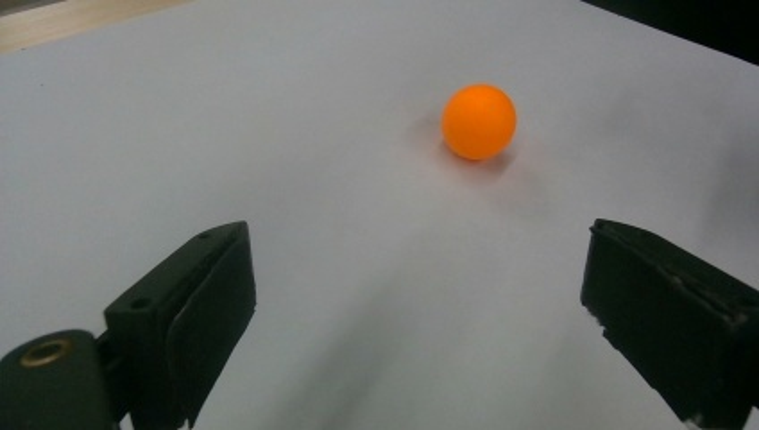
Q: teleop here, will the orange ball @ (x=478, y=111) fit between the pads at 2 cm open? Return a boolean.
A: False
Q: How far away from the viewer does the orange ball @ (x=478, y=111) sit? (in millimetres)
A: 196
